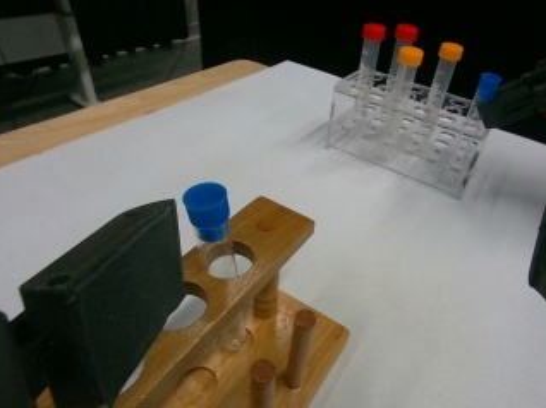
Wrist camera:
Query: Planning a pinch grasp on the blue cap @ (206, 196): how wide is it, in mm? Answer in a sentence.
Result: The span of the blue cap @ (206, 196) from edge to edge is 15 millimetres.
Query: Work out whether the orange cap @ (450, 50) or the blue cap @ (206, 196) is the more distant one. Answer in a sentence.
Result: Out of the orange cap @ (450, 50) and the blue cap @ (206, 196), the one further from the camera is the orange cap.
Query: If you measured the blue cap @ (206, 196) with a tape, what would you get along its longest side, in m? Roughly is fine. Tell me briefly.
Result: Physically, the blue cap @ (206, 196) is about 0.02 metres in length.
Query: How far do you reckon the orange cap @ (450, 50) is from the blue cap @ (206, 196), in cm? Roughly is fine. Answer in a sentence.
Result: Going straight from the orange cap @ (450, 50) to the blue cap @ (206, 196) covers 31 centimetres.
